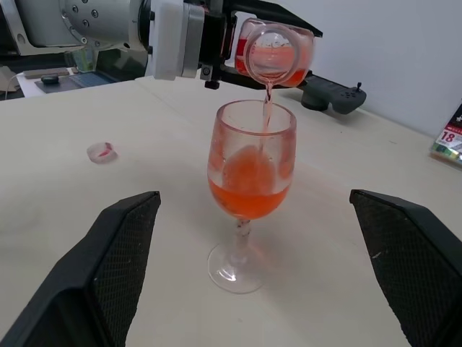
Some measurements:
So how long's the bottle?
0.054 m
Give me the depth of the bottle.
0.191 m
